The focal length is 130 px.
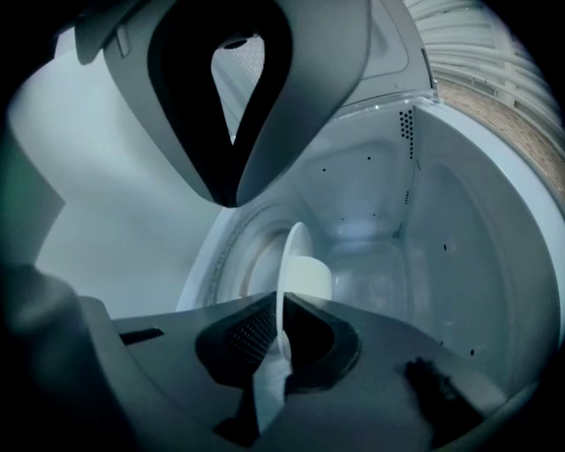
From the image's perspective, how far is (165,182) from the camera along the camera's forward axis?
100 mm

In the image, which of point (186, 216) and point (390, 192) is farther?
point (390, 192)

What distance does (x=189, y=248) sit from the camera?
0.370ft

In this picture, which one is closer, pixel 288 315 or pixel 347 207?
pixel 288 315

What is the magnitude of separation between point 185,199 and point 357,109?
0.613 ft

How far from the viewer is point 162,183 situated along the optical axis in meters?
0.098

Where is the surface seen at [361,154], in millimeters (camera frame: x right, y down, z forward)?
(95, -85, 138)

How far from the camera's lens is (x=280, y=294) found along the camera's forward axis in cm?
8.1

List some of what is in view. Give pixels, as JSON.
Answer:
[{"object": "white plate", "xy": [287, 257]}, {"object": "round turntable", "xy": [242, 257]}]

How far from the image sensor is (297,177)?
18.4 cm

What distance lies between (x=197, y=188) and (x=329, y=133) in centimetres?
13.9

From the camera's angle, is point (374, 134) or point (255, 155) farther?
point (374, 134)

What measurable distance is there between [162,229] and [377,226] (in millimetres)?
318

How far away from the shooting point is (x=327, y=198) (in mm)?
209

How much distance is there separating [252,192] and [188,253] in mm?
93

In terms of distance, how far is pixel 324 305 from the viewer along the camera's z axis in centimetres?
6.3

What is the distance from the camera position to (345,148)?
13.6 cm

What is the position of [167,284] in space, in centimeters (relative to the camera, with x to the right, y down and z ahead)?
(-10.4, 5.4, 9.1)
